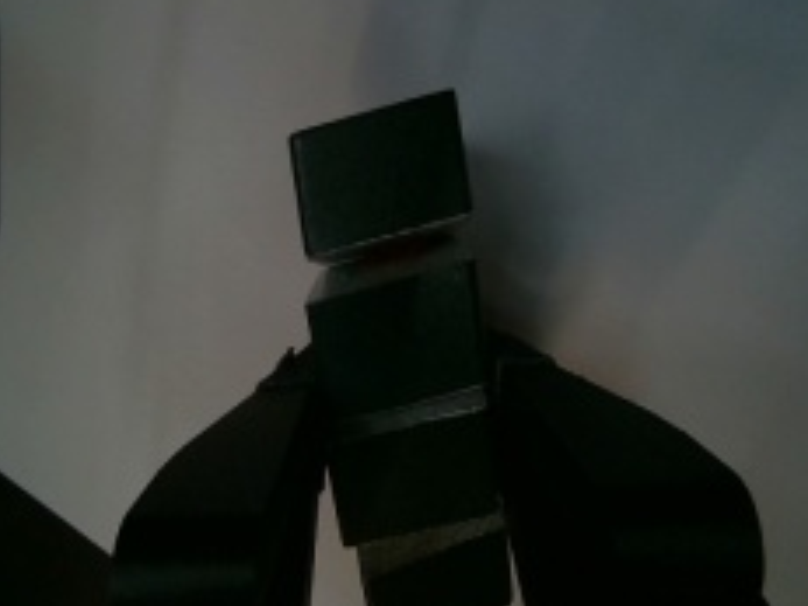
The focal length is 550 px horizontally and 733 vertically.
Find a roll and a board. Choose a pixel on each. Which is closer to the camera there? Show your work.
Roll: at (390, 180), depth ≈ 11.2 cm
Board: at (620, 57), depth ≈ 14.8 cm
Comparison: 11.2 < 14.8
Answer: roll
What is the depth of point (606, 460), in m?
0.081
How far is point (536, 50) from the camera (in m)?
0.155
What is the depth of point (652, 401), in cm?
16.7
